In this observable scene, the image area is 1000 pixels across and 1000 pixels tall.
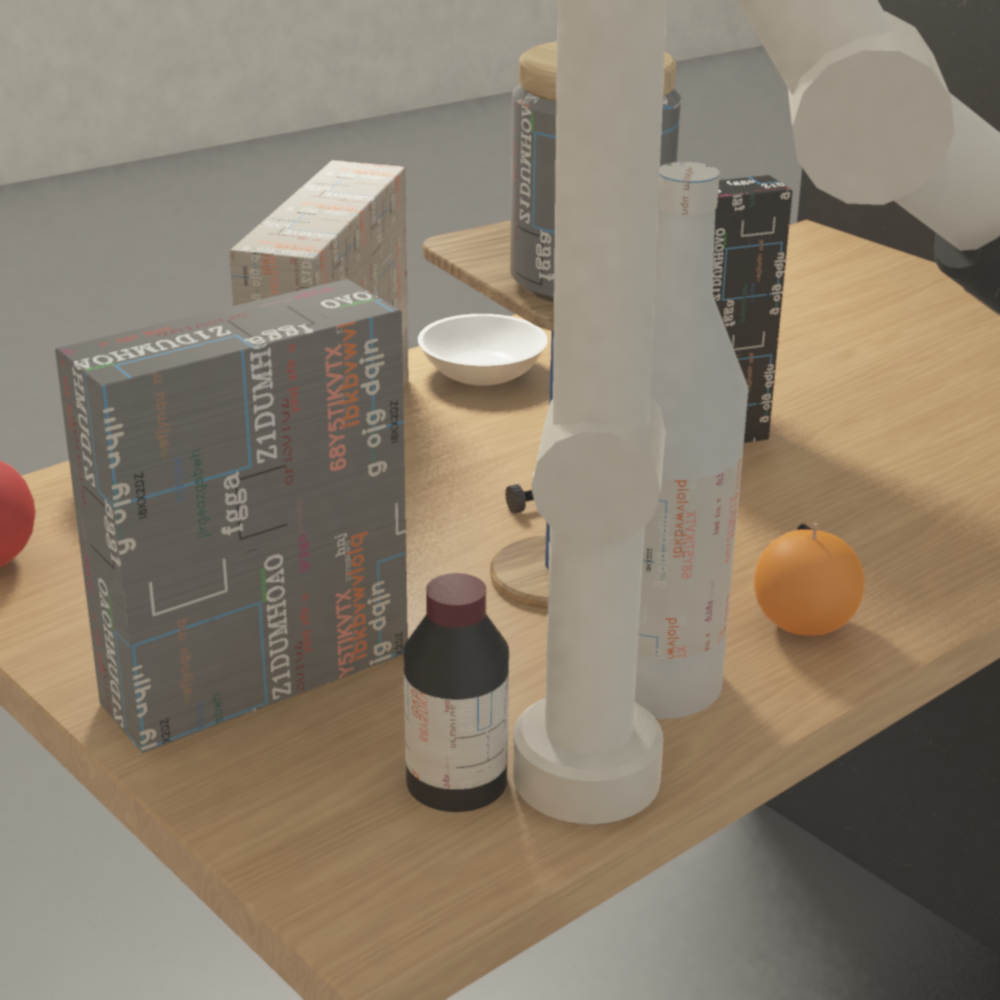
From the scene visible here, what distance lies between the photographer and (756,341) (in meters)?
1.203

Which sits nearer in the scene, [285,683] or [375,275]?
[285,683]

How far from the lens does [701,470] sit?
870 millimetres

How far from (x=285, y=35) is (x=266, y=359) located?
11.782ft

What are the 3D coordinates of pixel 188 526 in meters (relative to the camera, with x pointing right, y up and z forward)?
(-0.159, -0.014, 0.868)

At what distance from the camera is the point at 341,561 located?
938mm

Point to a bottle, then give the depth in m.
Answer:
[692, 459], 0.865 m

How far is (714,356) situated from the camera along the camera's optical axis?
85.6 centimetres

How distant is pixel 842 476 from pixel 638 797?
41.4 cm

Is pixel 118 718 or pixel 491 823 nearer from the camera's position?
pixel 491 823

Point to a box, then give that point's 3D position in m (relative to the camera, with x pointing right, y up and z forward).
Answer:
[239, 505], at (-0.135, -0.003, 0.881)

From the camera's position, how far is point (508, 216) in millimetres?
3814

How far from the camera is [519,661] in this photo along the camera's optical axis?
3.250 ft

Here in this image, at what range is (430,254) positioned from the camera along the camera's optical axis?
98.6 centimetres

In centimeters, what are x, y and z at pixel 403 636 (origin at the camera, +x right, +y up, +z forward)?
(-5.6, -7.9, 98.8)

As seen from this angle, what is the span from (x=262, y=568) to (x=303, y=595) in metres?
0.035

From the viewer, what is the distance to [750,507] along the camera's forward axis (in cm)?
115.7

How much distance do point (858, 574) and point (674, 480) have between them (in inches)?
7.15

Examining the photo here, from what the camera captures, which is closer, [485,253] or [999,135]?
[999,135]
